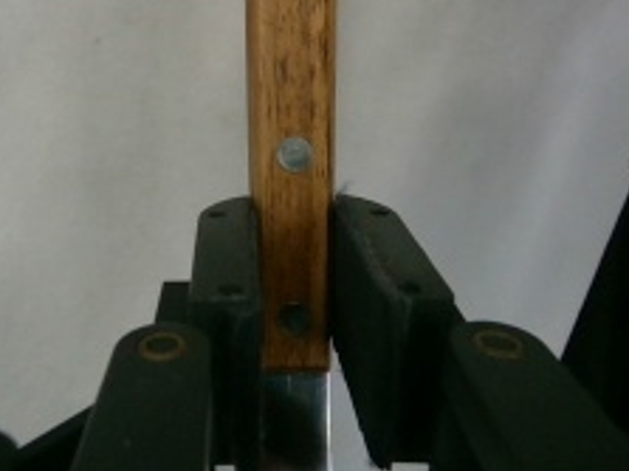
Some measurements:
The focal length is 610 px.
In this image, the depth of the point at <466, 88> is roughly 6.7 inches.
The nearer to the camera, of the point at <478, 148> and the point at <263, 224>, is the point at <263, 224>.
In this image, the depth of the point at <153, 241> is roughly 5.6 inches.
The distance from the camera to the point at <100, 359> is 5.4 inches.
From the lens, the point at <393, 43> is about 6.5 inches away.
